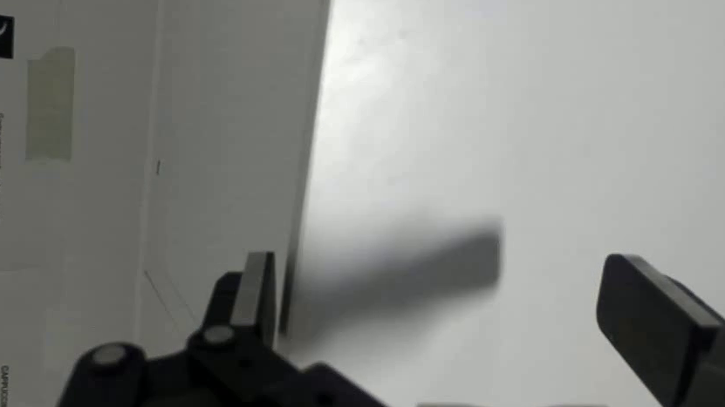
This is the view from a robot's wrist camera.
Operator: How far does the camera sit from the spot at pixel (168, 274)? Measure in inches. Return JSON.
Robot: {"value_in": 13.2}
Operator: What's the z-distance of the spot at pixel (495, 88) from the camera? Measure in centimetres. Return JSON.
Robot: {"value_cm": 17.6}
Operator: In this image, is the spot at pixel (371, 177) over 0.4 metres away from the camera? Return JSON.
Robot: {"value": false}
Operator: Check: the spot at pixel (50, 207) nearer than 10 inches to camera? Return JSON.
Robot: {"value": false}
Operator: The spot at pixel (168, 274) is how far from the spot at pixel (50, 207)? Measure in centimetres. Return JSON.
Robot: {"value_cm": 10.6}
